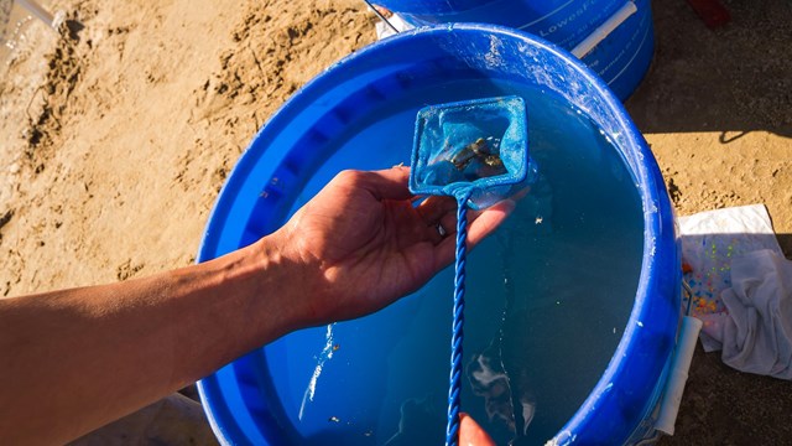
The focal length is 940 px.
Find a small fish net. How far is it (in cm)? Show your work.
Position in the image: (472, 150)
Edge pixels: (412, 160), (527, 141)
Apparent span = √((527 - 412)² + (160 - 141)²) = 117 px
Actual span ≈ 8.0 cm
Depth = focal length × actual span / apparent span = 940 × 8.0 / 117 = 64.3 cm
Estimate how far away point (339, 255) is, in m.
0.637
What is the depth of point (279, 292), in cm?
62.6
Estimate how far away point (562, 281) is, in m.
0.639
